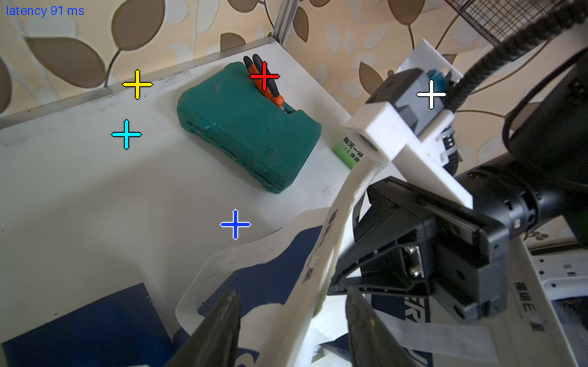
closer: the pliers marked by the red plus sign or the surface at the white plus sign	surface at the white plus sign
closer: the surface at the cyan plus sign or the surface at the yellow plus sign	surface at the cyan plus sign
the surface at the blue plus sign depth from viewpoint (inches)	13.7
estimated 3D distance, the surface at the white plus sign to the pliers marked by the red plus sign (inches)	13.2
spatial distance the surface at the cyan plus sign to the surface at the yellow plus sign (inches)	4.7
